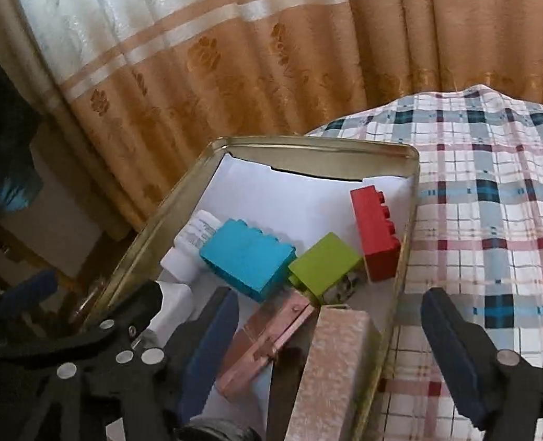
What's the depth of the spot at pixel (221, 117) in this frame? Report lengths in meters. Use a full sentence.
The estimated depth of the spot at pixel (221, 117) from the camera is 0.684 m.

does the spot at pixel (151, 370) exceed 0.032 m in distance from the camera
Yes

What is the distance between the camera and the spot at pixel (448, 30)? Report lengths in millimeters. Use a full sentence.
Measured from the camera, the spot at pixel (448, 30) is 367 mm away.

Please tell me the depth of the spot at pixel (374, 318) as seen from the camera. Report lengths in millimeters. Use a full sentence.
Relative to the camera, the spot at pixel (374, 318) sits at a depth of 187 mm.

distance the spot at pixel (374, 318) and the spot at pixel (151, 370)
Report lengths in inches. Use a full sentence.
The segment joining the spot at pixel (374, 318) and the spot at pixel (151, 370) has a length of 5.9 in.

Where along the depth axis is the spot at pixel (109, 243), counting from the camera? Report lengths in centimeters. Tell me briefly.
The spot at pixel (109, 243) sits 135.4 cm from the camera.

